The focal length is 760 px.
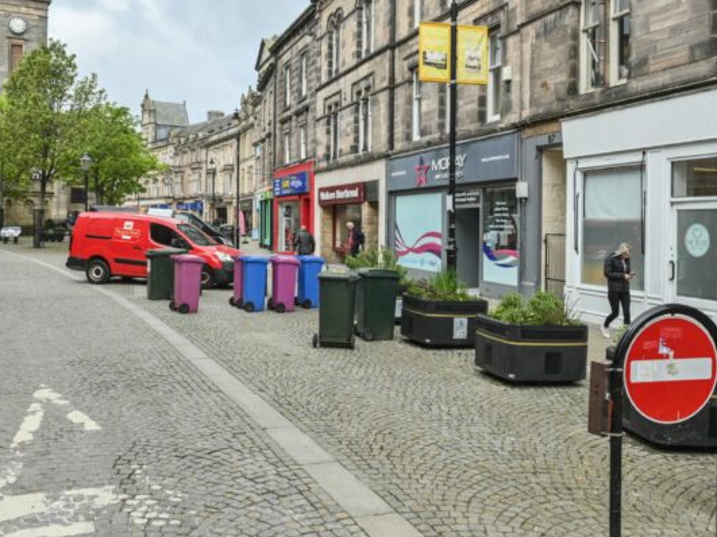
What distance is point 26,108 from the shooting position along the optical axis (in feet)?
120

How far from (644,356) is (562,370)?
448 cm

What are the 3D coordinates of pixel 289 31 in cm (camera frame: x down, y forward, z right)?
(-1168, 3693, -339)

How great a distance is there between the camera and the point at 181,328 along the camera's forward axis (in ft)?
39.6

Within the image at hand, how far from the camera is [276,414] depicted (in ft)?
22.7

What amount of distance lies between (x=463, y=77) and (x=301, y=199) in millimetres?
21047

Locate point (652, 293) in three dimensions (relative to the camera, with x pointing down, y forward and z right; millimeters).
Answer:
(419, 13019, 5024)

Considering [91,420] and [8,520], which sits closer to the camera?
[8,520]

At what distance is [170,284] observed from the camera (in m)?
16.1

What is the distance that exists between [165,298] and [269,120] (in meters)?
29.9

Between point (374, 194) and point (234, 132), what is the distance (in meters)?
47.8

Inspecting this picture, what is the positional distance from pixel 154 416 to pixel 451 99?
8924 mm

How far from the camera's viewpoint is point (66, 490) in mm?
4903

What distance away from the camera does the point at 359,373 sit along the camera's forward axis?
9.09 meters

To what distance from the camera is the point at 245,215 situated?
68.9m

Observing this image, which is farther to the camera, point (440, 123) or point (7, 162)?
point (7, 162)

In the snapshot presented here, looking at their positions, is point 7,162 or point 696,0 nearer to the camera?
point 696,0

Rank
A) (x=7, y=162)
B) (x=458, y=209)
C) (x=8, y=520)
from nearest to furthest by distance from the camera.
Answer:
(x=8, y=520)
(x=458, y=209)
(x=7, y=162)

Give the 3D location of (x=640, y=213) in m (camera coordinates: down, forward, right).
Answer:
(-0.97, 13.39, 4.98)

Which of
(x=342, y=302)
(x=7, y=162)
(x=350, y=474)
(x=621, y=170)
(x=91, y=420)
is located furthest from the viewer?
(x=7, y=162)

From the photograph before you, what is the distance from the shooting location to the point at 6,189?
155 ft

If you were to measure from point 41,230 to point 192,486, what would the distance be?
34652mm

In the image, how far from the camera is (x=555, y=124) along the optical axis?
15.8 meters
